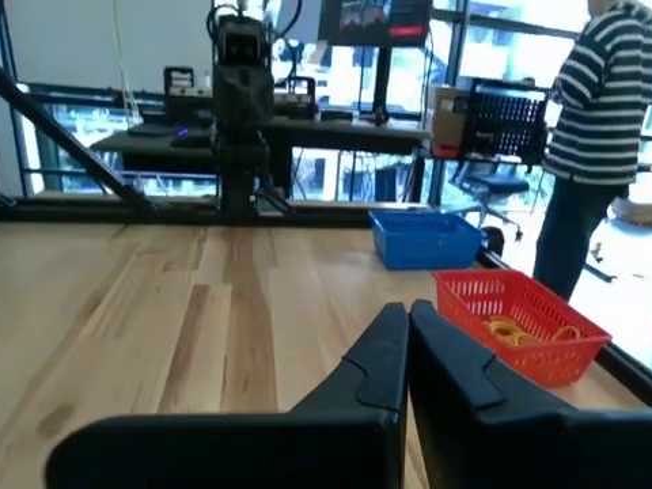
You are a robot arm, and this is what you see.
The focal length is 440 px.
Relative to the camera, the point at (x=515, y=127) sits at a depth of 229 cm.
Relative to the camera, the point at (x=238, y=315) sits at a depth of 48 cm.
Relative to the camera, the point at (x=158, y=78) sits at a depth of 295 cm.
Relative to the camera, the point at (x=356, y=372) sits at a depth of 7 cm.
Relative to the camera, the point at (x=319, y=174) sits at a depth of 342 cm.
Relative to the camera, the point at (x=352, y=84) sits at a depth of 328 cm.
